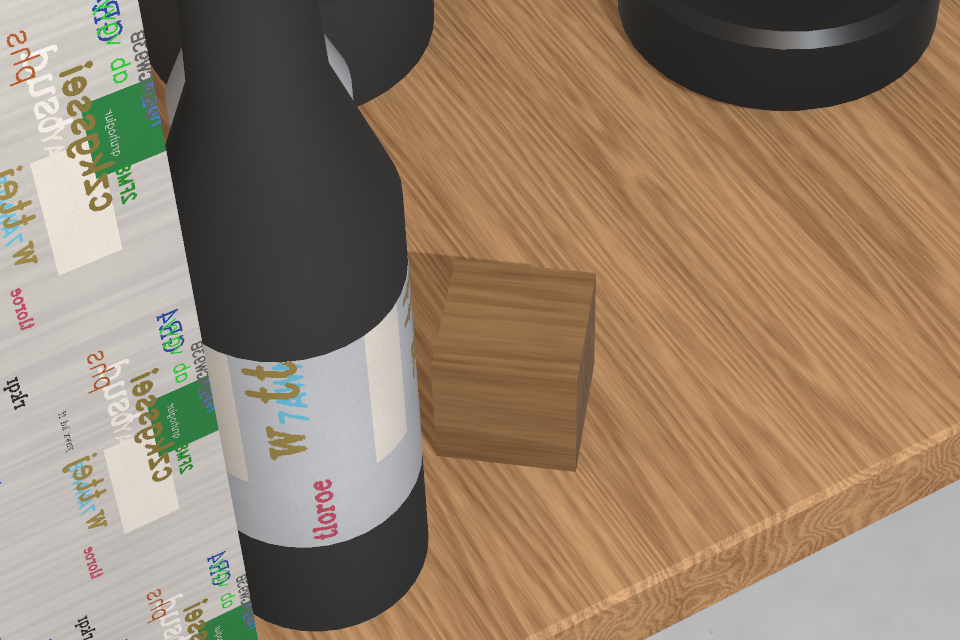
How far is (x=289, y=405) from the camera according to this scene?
524mm

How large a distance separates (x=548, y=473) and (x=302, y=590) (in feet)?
0.29

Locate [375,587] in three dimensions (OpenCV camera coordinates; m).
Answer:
(-0.028, 0.072, 0.592)

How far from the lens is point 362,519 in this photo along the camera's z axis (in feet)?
1.86

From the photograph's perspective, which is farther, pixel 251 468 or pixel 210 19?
pixel 251 468

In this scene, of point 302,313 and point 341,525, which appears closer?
point 302,313

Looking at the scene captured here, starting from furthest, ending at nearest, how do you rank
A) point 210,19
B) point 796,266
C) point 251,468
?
1. point 796,266
2. point 251,468
3. point 210,19

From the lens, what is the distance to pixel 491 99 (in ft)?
2.41

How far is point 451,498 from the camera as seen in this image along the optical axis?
627mm

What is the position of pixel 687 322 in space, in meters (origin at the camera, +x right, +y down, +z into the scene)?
(0.063, 0.001, 0.668)

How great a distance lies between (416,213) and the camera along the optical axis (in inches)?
27.61

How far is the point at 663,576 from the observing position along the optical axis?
1.999 ft

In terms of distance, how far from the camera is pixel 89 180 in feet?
1.32

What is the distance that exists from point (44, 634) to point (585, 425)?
20.4 cm

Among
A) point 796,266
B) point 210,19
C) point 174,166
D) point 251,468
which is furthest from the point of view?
point 796,266

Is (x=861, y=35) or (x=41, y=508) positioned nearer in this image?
(x=41, y=508)

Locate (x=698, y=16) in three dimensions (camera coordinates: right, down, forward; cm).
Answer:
(7.1, -9.8, 70.9)

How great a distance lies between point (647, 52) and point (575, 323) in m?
0.15

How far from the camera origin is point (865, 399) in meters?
0.65

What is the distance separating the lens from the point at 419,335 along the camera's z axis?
668mm

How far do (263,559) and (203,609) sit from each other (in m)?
0.06

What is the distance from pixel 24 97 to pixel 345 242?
124 mm

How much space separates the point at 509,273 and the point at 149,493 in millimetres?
180
